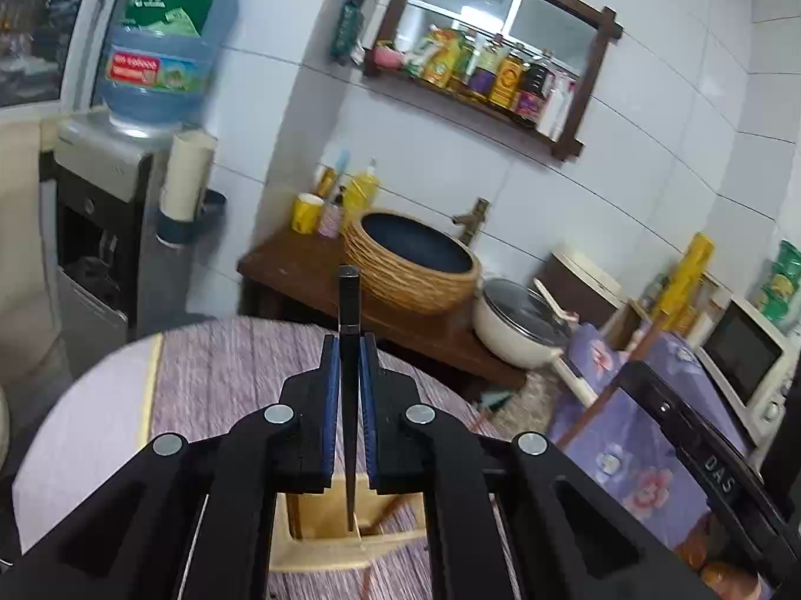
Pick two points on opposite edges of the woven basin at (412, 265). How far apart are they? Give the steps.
True size ≈ 35.0 cm
Edges: (344, 233), (471, 294)
Size in the image = √((471 − 344)² + (294 − 233)²) = 141 px
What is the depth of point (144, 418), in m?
0.397
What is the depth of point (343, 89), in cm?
106.9
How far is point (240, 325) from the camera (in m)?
0.642
